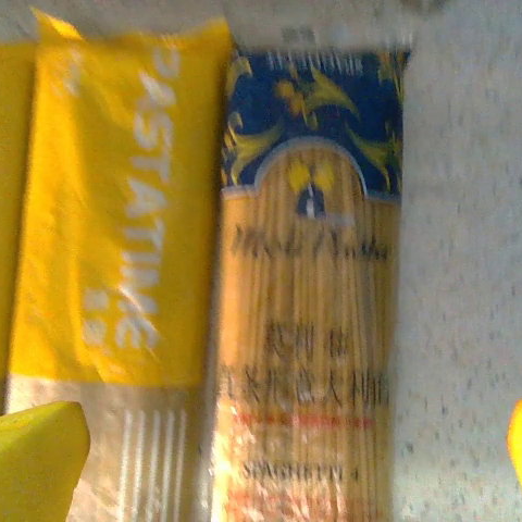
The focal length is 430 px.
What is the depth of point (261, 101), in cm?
17.9
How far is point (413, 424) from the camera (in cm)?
19.2
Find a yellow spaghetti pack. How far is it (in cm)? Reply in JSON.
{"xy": [113, 288], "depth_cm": 17.4}
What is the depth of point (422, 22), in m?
0.204
